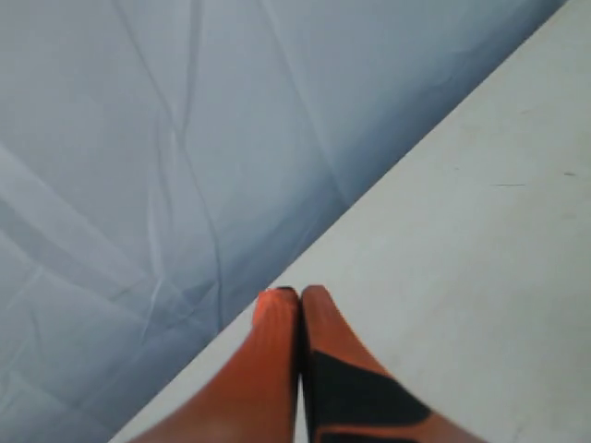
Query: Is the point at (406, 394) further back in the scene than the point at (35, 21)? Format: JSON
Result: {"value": false}
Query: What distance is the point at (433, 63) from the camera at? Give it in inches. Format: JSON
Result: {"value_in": 25.3}
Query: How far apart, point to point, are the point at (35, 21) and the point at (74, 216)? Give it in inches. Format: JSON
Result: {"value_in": 6.5}
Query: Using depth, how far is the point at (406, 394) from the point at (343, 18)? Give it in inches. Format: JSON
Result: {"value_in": 19.7}
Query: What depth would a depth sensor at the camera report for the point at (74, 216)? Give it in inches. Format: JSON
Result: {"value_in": 16.3}
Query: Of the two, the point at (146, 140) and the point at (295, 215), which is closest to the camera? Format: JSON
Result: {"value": "point at (146, 140)"}
